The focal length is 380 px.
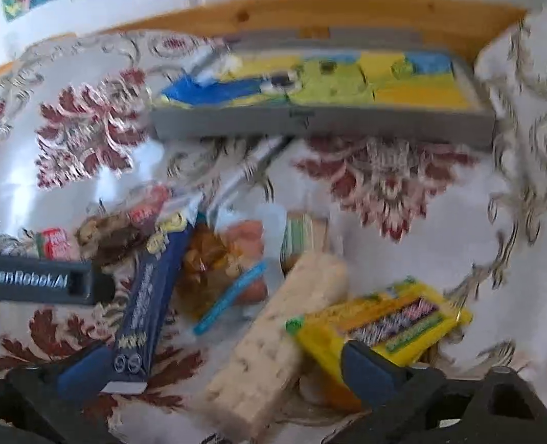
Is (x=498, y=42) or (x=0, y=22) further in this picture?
(x=0, y=22)

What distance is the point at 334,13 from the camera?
1.635ft

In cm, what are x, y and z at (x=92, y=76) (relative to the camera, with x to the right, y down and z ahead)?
(-23.5, -20.1, 44.5)

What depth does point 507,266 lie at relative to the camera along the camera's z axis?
0.241m

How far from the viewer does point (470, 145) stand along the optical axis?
31.6 centimetres

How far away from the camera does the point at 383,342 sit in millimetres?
178

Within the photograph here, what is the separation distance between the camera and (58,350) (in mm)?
234

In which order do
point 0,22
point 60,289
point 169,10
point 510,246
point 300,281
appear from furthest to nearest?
point 0,22
point 169,10
point 510,246
point 300,281
point 60,289

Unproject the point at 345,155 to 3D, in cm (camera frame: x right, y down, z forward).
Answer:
(6.4, -6.0, 33.4)

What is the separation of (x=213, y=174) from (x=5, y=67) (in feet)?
1.779

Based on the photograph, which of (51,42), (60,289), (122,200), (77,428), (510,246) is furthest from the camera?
(51,42)

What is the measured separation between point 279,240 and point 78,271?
0.156 meters

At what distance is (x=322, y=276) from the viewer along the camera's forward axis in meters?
0.227

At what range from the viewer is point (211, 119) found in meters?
0.372

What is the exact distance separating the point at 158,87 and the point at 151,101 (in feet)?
0.096

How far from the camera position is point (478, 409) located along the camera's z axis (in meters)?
0.065

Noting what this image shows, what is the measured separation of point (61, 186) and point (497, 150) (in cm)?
43.5

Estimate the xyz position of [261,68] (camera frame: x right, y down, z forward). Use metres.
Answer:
(-0.013, -0.229, 0.537)

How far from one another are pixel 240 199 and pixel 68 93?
11.80 inches

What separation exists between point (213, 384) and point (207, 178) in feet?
0.798

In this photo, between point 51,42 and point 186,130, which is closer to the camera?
point 186,130

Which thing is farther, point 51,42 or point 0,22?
point 0,22

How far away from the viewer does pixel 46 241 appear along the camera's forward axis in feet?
1.060
